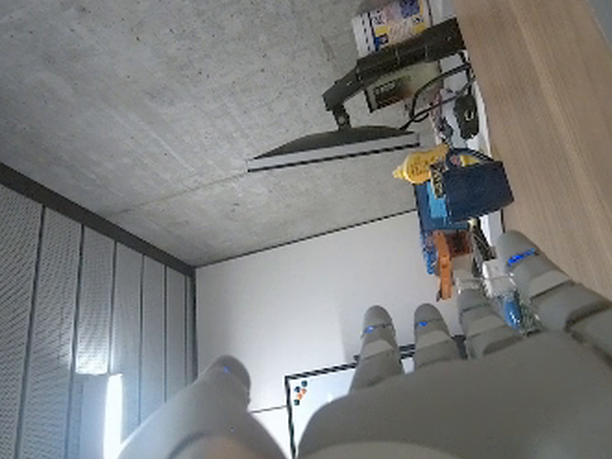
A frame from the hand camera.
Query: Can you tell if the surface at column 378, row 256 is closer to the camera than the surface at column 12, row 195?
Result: Nope.
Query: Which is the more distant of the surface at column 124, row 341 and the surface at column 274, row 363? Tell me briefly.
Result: The surface at column 274, row 363 sits farther back.
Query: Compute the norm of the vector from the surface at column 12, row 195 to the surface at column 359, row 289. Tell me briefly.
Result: 1.65 meters
